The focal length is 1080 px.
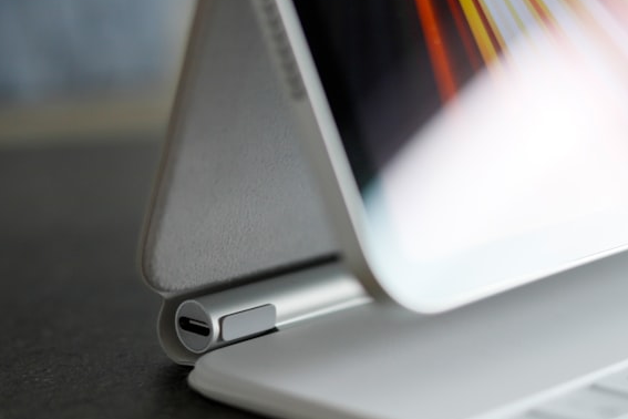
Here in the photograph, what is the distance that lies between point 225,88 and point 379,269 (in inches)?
4.1

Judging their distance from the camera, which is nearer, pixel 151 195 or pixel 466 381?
pixel 466 381

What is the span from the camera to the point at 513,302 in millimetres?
388

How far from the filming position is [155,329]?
431mm

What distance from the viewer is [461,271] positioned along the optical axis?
33 cm

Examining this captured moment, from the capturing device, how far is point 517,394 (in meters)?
0.30

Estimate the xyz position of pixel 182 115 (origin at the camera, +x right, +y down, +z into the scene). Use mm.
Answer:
(-46, -32, 376)

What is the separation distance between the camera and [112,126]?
1048 millimetres

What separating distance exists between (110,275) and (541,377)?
0.92 feet

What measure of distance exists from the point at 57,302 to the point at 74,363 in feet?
0.32

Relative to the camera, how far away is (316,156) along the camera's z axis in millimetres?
314

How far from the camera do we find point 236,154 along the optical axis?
0.39 meters

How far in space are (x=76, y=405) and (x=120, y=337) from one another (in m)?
0.08

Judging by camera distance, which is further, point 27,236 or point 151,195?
point 27,236

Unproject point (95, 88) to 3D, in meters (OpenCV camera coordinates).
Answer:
(-0.24, -0.14, 1.22)

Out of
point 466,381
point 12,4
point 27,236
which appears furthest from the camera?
point 12,4

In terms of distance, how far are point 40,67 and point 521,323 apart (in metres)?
0.90

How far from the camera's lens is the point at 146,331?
427 millimetres

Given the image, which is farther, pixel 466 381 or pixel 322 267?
pixel 322 267

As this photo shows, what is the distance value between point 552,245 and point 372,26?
0.30 ft

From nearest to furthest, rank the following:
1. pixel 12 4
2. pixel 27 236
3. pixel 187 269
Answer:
pixel 187 269 < pixel 27 236 < pixel 12 4

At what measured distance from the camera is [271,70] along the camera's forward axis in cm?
39

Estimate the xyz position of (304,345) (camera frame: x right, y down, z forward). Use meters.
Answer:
(0.00, 0.04, 0.36)
